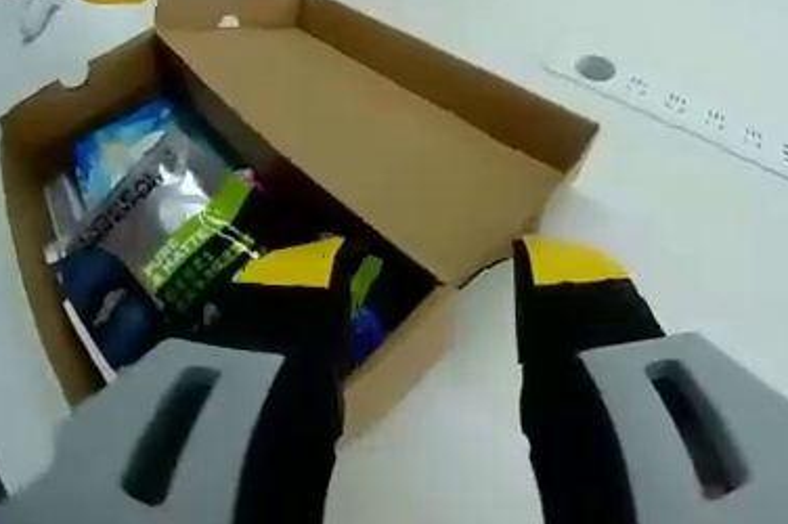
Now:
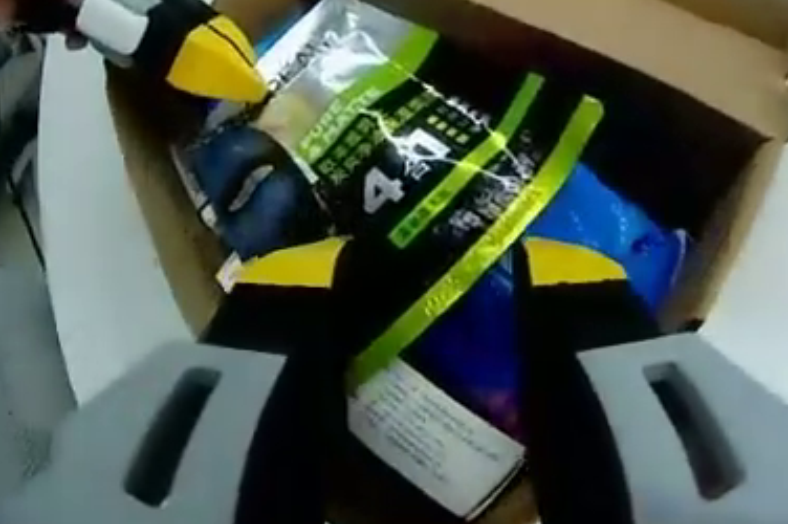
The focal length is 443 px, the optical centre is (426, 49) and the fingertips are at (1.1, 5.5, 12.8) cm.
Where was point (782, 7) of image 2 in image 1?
[570, 138]
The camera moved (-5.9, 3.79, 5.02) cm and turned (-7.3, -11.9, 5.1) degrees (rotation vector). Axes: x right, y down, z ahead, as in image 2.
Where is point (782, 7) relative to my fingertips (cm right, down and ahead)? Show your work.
In image 1: (570, 138)
Lens distortion: too large to triangulate
Estimated depth ≈ 19.9 cm
Right of the camera ≈ 21.1 cm
Down from the camera ≈ -2.5 cm
From the fingertips = (right, down, depth) - fingertips = (21.1, -2.5, 19.9) - (1.1, 5.5, 12.8) = (20.0, -8.0, 7.1) cm
Between the fingers? no
